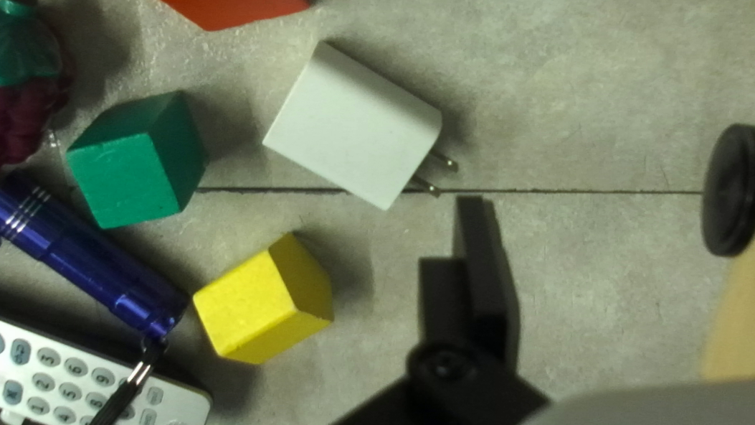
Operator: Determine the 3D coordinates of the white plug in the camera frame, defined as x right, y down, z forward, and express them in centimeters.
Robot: (-1.1, -2.5, 26.8)
